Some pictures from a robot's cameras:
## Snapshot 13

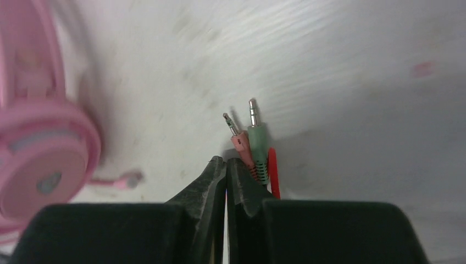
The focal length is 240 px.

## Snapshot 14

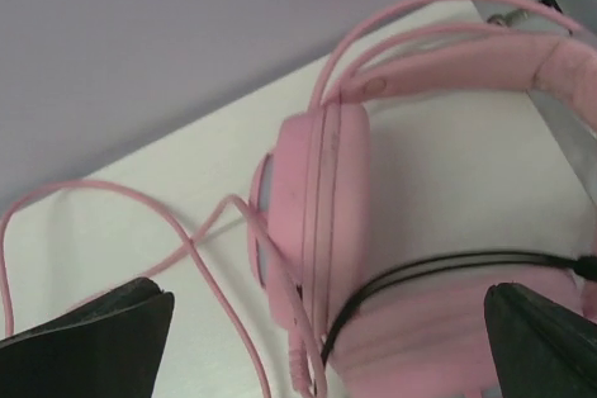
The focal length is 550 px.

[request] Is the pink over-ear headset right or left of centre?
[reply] right
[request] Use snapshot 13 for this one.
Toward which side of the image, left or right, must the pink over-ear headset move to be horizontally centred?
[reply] right
